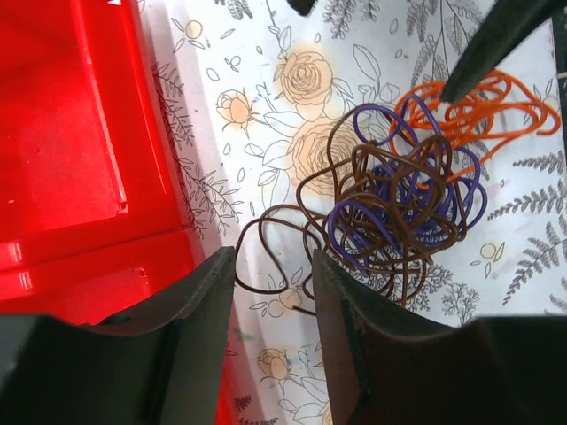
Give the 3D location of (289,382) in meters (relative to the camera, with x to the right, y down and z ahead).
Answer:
(0.007, 0.092, 0.192)

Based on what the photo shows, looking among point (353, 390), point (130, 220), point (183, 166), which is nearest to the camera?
point (353, 390)

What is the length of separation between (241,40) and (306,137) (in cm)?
6.1

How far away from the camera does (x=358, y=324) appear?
0.072m

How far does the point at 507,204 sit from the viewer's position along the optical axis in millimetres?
166

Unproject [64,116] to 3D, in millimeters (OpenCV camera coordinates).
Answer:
(-120, -56, 195)

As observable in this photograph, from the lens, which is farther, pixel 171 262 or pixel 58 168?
pixel 58 168

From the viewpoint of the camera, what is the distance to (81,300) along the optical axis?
20.4 centimetres

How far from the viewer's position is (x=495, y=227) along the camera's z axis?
0.552 feet

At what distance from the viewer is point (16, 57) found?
0.606ft

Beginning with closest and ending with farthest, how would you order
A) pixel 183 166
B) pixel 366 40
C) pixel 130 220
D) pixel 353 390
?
pixel 353 390 → pixel 130 220 → pixel 366 40 → pixel 183 166

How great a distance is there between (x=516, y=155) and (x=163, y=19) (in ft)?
0.627

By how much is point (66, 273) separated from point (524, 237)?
20.2 cm

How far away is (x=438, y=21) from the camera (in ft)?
0.536

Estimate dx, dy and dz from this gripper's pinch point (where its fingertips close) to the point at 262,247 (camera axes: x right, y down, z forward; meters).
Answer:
(-0.006, -0.001, 0.037)

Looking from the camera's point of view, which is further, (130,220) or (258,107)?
(258,107)

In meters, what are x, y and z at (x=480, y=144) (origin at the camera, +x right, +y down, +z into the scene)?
(0.098, -0.034, 0.166)

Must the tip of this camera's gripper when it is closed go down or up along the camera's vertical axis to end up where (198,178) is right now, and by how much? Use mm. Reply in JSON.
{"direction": "up", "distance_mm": 38}

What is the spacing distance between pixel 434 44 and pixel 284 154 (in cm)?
8.9

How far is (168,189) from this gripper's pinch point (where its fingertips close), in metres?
0.056

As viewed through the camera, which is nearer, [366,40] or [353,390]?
[353,390]

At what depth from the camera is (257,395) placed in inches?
7.69

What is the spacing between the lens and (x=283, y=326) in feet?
0.620

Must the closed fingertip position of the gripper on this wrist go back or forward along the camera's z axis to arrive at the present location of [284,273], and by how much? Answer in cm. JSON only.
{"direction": "forward", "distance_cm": 3.7}

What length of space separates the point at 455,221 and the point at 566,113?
7.1cm

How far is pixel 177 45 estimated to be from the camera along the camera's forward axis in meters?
0.183

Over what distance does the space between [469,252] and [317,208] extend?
7.8cm
